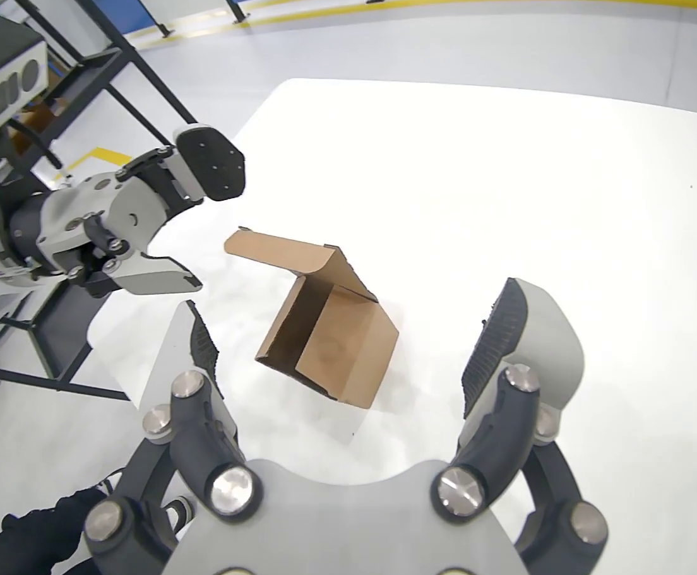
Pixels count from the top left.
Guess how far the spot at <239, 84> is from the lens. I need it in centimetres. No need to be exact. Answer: Looking through the camera, the spot at <239, 84> is about 204 centimetres away.
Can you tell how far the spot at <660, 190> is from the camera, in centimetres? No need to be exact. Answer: The spot at <660, 190> has a depth from the camera of 27 centimetres.
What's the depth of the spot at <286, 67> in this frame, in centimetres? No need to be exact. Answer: The spot at <286, 67> sits 191 centimetres from the camera.
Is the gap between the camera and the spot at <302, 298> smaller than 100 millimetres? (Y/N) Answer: N
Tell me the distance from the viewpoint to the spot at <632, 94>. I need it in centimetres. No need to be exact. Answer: Along the camera's viewing axis, the spot at <632, 94> is 97 centimetres out.
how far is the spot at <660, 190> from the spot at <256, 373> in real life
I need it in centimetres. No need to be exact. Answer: Measured point to point, the spot at <256, 373> and the spot at <660, 190> are 46 centimetres apart.
